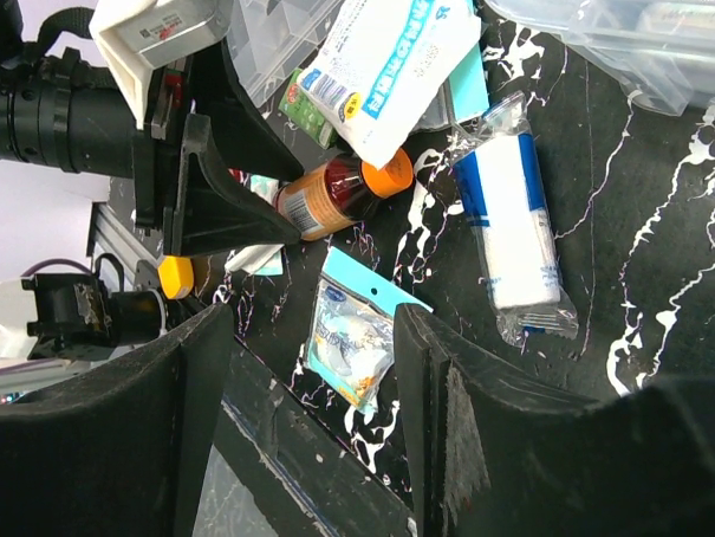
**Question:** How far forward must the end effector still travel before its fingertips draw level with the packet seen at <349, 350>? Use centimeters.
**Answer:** 6.5 cm

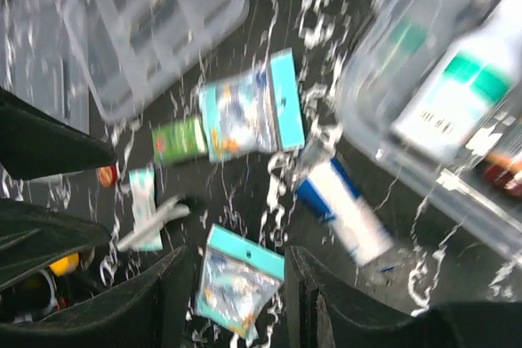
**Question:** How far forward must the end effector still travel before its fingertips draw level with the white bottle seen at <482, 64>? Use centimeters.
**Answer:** 10.3 cm

